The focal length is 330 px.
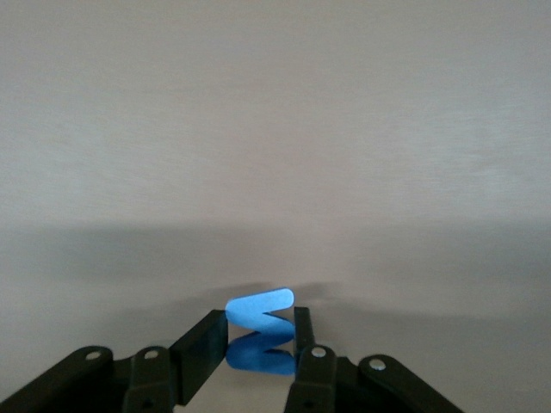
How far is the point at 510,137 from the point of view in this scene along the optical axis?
0.18 m

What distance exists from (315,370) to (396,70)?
155mm

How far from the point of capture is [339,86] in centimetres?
18.2

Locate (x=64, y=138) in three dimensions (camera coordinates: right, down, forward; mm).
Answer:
(-125, -42, 194)

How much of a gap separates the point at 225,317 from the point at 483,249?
5.53 inches

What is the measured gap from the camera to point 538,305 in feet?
0.58

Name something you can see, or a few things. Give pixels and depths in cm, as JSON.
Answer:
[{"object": "small blue letter", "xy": [259, 320], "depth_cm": 14.6}]

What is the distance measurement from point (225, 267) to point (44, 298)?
11.2 cm

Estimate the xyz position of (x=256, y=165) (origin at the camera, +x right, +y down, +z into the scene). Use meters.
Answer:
(-0.012, -0.025, 0.186)

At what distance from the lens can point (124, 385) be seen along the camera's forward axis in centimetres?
10.3

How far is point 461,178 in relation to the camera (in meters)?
0.18

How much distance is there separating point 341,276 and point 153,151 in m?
0.13

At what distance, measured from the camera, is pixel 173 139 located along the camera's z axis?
0.19m

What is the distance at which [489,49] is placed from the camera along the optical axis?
17.6 centimetres

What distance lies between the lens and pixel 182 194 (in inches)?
7.47
